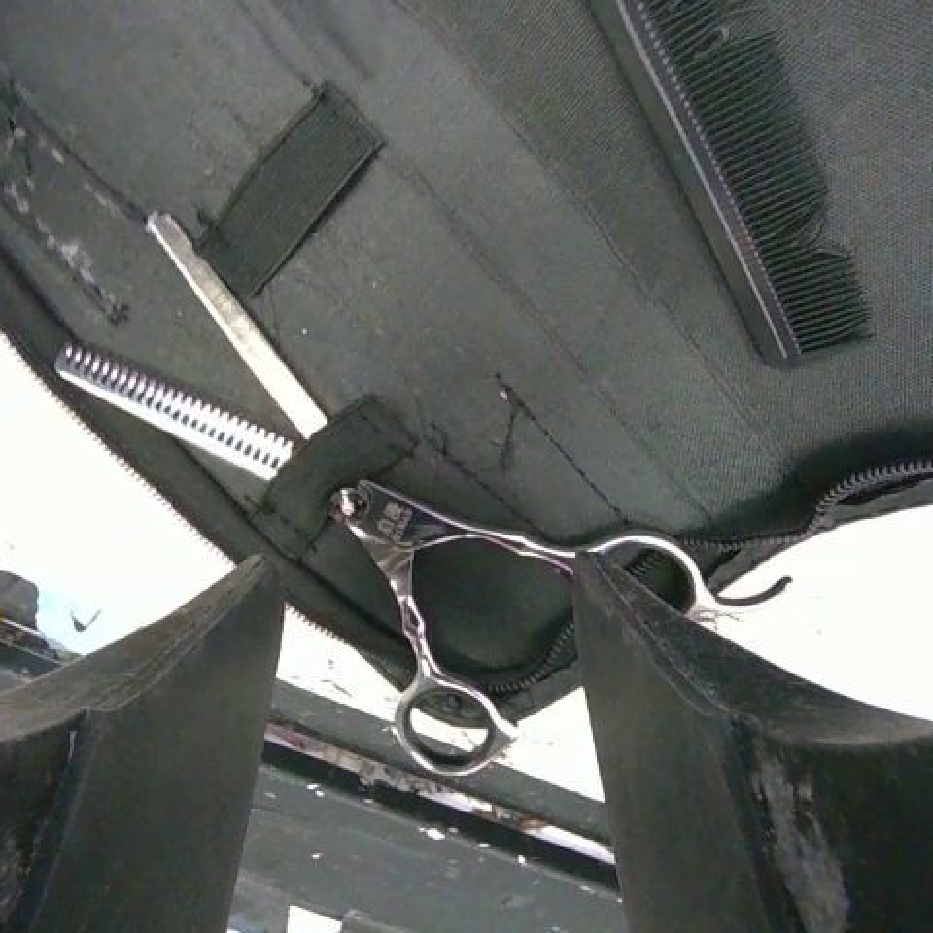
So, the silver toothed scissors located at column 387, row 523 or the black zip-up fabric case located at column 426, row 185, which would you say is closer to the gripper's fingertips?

silver toothed scissors

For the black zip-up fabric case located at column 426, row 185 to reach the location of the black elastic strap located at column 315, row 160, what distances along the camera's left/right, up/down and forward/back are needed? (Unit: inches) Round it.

left by 1, up by 0 and back by 0

